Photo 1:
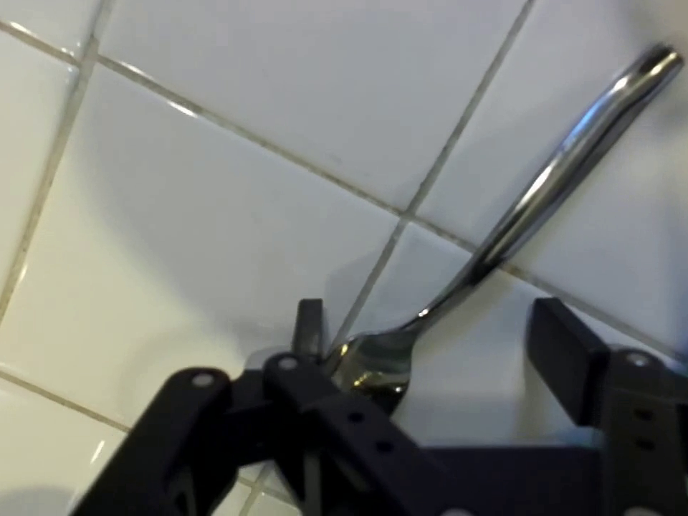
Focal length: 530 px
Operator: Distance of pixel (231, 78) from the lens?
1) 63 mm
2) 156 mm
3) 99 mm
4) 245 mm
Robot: 2) 156 mm
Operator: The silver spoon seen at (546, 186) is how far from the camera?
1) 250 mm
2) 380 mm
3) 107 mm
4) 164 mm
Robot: 4) 164 mm
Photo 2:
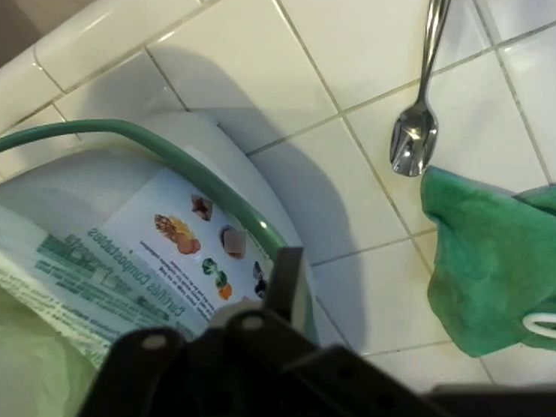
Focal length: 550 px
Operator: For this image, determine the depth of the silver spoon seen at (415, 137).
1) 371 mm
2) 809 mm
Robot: 1) 371 mm
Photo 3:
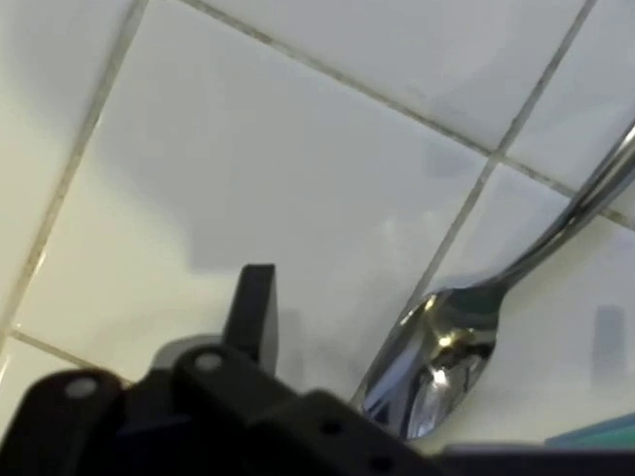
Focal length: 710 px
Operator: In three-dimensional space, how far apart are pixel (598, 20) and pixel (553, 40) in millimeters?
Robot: 13 mm
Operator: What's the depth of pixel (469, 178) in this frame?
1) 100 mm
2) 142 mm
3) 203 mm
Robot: 3) 203 mm
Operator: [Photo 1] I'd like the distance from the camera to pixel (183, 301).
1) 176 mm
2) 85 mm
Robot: 1) 176 mm
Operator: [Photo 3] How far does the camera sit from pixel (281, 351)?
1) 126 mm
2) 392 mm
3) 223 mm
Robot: 3) 223 mm
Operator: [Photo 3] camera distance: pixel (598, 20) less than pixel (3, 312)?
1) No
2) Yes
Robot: 2) Yes
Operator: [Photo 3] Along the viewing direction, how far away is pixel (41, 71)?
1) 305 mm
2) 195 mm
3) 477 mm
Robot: 2) 195 mm
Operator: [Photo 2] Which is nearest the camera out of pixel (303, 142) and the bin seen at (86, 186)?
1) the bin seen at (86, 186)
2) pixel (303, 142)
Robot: 1) the bin seen at (86, 186)
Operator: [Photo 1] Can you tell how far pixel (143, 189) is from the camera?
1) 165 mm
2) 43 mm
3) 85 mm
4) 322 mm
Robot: 1) 165 mm
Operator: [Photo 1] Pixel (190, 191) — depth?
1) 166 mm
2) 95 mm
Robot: 1) 166 mm
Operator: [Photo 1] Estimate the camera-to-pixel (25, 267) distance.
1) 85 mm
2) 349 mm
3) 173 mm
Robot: 3) 173 mm
